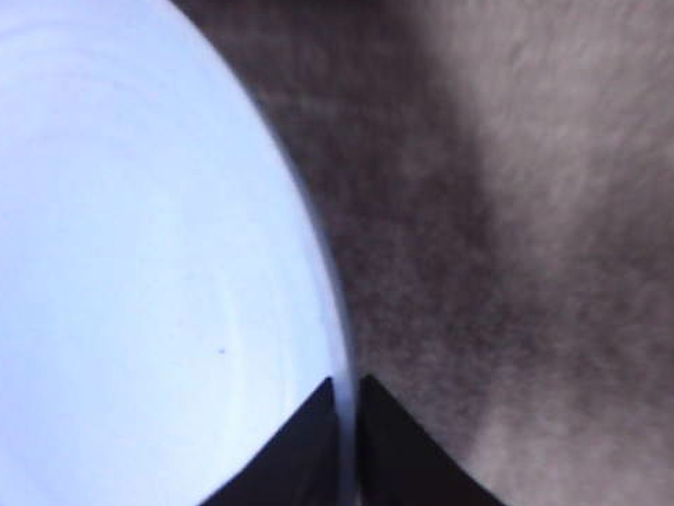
Work out whether the point at (2, 491) or the point at (554, 327) is the more distant one.

point at (2, 491)

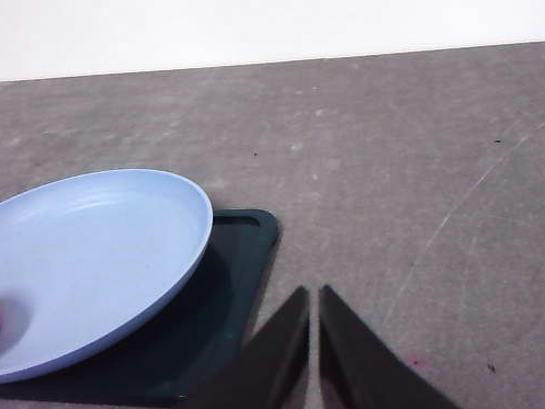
Work out whether the point at (381, 83) or the point at (534, 152) is the more distant one.

point at (381, 83)

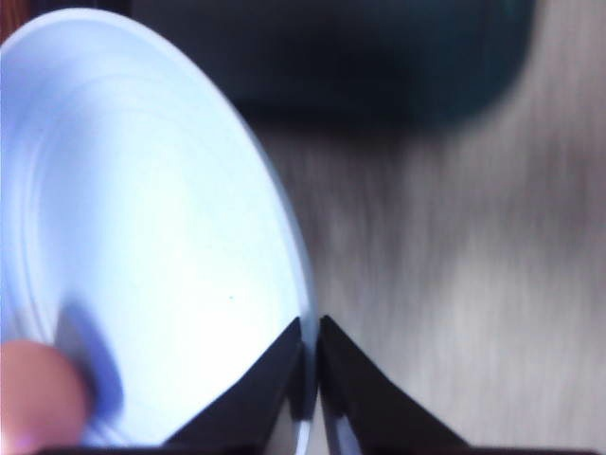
Work out whether the point at (54, 23) or the point at (373, 282) is the more distant one.

point at (373, 282)

